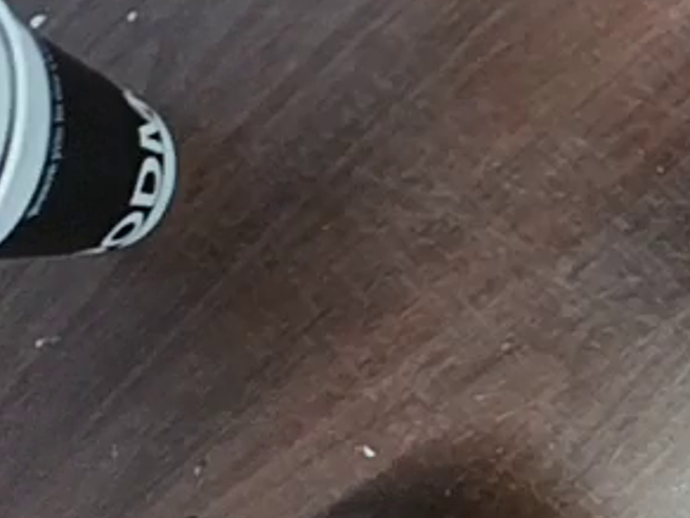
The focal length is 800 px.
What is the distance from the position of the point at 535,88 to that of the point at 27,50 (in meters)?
0.168

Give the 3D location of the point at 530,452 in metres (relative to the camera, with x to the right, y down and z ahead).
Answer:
(0.062, 0.068, 0.264)

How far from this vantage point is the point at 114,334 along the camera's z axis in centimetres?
31.9

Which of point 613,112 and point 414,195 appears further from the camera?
point 414,195

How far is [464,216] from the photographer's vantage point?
0.897 ft

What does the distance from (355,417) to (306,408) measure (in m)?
0.019

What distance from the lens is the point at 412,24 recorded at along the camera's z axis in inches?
11.09

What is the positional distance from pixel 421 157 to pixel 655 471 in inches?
5.40

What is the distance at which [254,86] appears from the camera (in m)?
0.301

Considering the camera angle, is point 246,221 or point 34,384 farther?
point 34,384

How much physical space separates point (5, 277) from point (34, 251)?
0.324 feet

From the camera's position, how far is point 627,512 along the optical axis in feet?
0.830

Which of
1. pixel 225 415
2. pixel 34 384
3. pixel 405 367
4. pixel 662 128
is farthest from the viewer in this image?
pixel 34 384

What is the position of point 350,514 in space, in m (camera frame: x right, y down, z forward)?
(0.000, 0.094, 0.285)

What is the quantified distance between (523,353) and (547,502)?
0.054m

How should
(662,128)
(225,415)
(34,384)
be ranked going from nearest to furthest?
1. (662,128)
2. (225,415)
3. (34,384)

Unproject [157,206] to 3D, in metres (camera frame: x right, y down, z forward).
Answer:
(-0.073, -0.019, 0.303)

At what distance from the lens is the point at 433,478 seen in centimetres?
27.5

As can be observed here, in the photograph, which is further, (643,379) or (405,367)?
(405,367)

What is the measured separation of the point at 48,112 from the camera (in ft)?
0.728

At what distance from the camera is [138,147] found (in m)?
0.279

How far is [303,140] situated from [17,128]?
0.115 meters

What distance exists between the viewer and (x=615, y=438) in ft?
0.837
